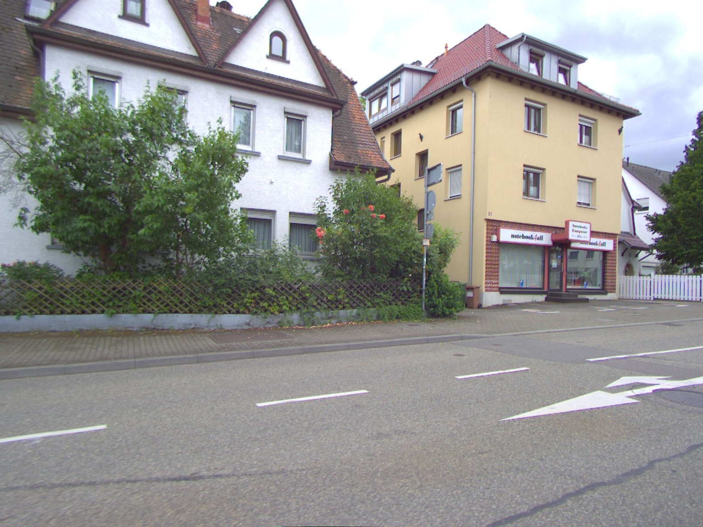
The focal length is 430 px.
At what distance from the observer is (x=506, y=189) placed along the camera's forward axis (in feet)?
61.0

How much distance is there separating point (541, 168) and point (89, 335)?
18.6m

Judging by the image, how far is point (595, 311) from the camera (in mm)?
15087

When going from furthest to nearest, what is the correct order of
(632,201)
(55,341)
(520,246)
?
(632,201), (520,246), (55,341)

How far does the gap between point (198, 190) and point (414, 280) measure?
6.75m

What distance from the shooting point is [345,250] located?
40.2 ft

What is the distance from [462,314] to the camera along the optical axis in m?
13.1

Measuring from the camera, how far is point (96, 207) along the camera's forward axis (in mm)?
8648

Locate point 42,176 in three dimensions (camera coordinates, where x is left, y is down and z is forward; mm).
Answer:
(5778, -1568, 7851)

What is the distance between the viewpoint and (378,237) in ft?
38.3

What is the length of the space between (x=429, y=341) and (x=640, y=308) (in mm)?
10389

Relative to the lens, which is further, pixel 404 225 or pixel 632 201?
pixel 632 201

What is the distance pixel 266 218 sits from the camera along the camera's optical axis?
45.6 ft

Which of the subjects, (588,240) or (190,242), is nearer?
(190,242)

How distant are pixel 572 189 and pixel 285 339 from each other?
1747 centimetres

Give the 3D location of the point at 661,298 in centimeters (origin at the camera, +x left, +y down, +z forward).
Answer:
(-1395, 154, 2016)

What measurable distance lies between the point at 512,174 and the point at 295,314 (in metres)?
12.5

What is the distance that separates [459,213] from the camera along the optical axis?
19079mm

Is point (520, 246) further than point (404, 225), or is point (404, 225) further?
point (520, 246)

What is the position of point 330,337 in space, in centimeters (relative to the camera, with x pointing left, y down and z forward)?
(45, 150, 903)

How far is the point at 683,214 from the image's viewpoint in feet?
81.7

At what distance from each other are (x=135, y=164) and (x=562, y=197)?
18.2 m

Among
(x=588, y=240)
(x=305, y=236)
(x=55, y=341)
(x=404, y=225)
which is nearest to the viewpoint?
(x=55, y=341)
